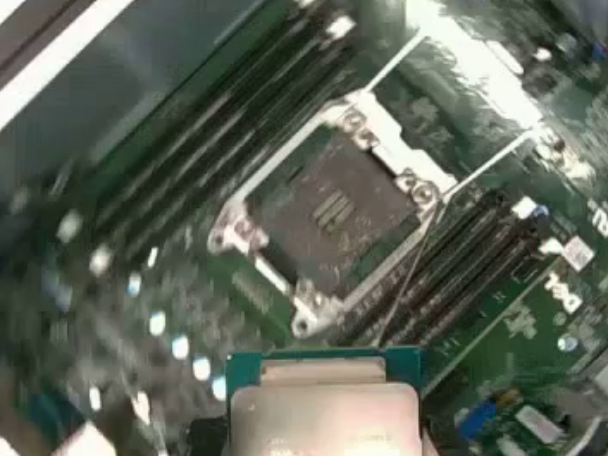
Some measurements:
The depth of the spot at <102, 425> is 31 cm.
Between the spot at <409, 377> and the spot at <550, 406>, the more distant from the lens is the spot at <550, 406>.
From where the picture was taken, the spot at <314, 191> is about 32 cm away.
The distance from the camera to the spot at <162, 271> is 32 cm.
